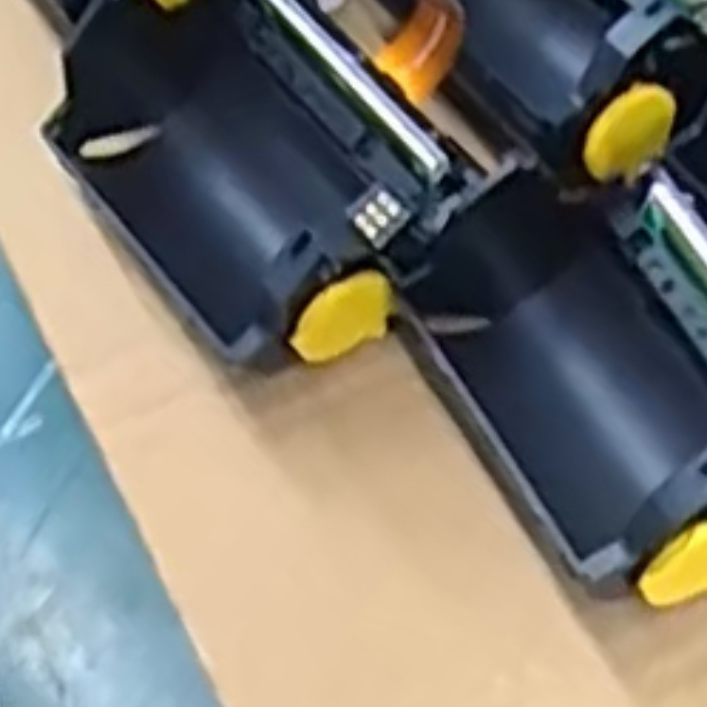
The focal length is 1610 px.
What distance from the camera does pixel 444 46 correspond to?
294mm

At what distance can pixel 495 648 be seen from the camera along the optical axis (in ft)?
0.872

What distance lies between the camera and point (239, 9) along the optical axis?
0.298 m

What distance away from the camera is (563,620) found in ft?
0.877

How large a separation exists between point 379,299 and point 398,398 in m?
0.020

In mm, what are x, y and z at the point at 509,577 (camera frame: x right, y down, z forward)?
(26, 38, 271)

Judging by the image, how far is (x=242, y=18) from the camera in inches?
11.76

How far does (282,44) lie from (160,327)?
0.188 ft

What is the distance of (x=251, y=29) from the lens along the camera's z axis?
0.981ft

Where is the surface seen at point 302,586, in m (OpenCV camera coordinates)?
(-0.009, 0.039, 0.271)

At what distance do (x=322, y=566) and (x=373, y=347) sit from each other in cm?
4.2

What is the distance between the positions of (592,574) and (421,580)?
0.125 ft

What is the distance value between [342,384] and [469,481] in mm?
30

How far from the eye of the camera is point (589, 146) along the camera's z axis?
286mm

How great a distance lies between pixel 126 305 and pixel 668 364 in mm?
98

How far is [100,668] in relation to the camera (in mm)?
323

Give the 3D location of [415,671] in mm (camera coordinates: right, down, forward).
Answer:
(10, 52, 265)

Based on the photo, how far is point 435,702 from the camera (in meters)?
0.262
